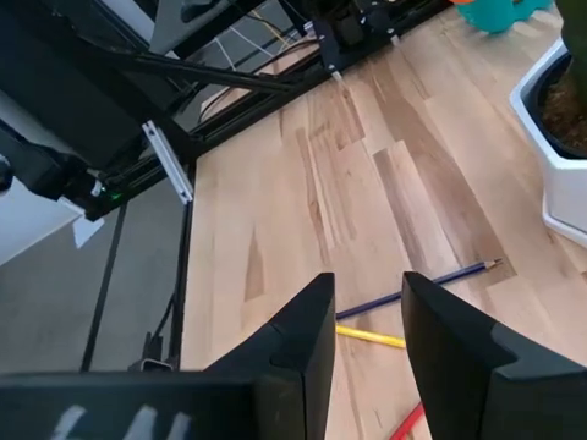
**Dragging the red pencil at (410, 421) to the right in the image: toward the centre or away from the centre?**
away from the centre

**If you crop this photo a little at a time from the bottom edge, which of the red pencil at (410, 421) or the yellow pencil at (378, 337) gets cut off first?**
the red pencil

